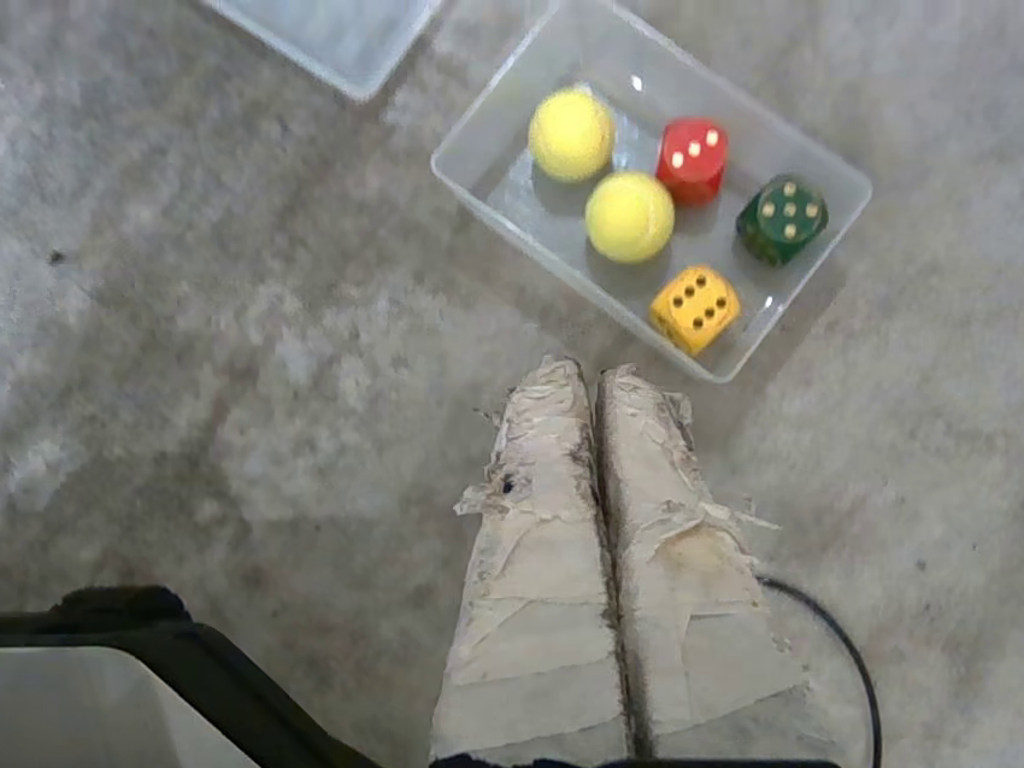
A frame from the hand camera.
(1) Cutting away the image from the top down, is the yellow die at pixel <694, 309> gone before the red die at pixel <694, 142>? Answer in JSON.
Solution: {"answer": "no"}
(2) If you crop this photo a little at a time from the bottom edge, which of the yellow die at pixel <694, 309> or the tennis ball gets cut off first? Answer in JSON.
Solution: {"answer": "the yellow die"}
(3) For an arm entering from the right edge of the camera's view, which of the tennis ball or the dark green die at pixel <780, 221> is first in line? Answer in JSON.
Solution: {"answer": "the dark green die"}
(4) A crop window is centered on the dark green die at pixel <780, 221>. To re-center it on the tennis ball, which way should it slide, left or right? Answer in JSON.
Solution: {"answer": "left"}
